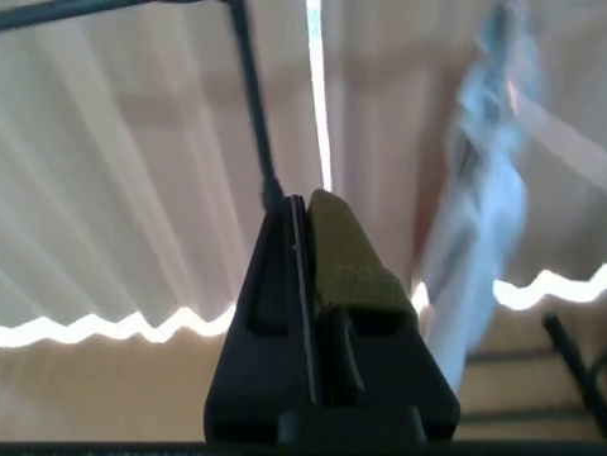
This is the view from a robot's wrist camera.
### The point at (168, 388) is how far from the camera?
1186 mm

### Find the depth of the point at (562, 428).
1072 mm

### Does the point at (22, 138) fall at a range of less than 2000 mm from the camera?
Yes

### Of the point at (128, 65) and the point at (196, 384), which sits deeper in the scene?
The point at (196, 384)

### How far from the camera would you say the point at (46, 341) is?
1327 mm

